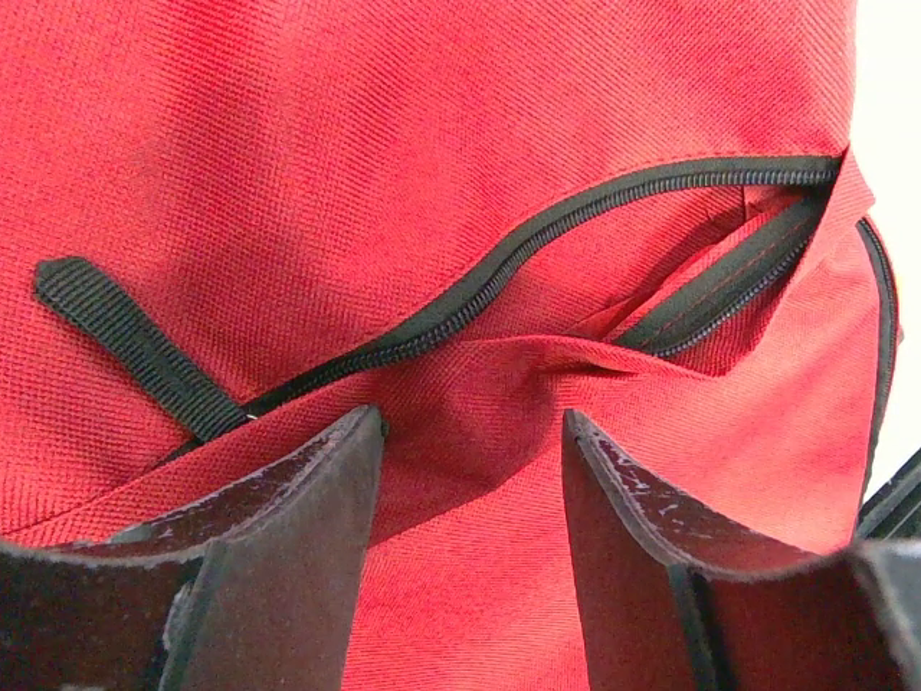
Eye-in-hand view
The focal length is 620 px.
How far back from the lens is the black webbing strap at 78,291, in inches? Roughly 4.6 inches from the viewpoint.
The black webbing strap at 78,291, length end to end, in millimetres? 48 millimetres or so.
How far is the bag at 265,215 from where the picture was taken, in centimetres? Estimated at 12.7 centimetres.
